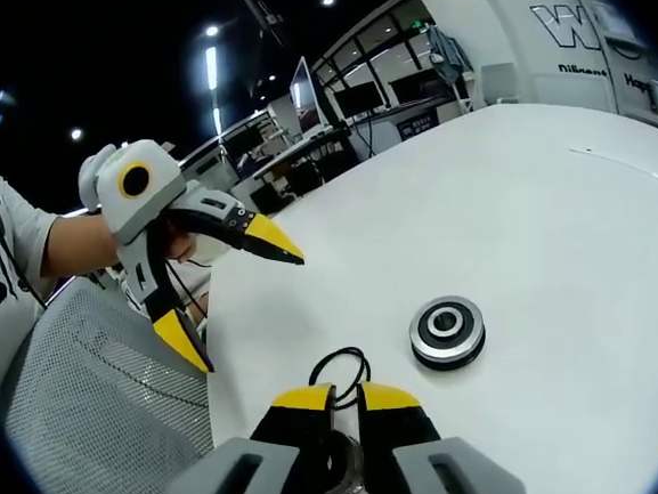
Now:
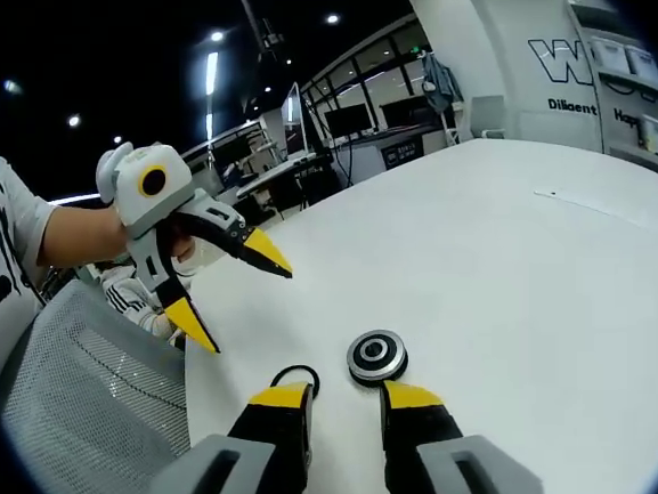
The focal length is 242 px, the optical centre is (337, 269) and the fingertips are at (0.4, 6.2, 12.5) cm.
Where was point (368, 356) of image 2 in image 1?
[439, 330]
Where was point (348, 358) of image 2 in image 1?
[411, 335]
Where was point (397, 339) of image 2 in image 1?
[473, 308]
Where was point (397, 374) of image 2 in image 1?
[473, 354]
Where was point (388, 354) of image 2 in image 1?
[464, 327]
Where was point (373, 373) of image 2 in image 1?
[444, 353]
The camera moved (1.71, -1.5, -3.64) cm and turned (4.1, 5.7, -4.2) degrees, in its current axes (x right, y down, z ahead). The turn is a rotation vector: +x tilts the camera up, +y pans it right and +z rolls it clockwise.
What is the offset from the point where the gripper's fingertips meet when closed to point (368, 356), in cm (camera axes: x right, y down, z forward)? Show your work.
In image 1: (439, 330)
Lens distortion: too large to triangulate
Depth by eye ≈ 15.6 cm
Right of the camera ≈ 2.1 cm
Down from the camera ≈ 5.9 cm
Offset = (right, down, depth) - fingertips = (2.1, 5.9, 15.6) - (0.4, 6.2, 12.5) = (1.7, -0.3, 3.1) cm
Between the fingers? no
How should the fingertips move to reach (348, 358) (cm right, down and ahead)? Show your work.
In image 1: (411, 335)
Lens distortion: too large to triangulate
Depth by eye ≈ 16.2 cm
Right of the camera ≈ 0.7 cm
Down from the camera ≈ 6.3 cm
Offset = (right, down, depth) - fingertips = (0.7, 6.3, 16.2) - (0.4, 6.2, 12.5) = (0.3, 0.1, 3.7) cm
Between the fingers? no
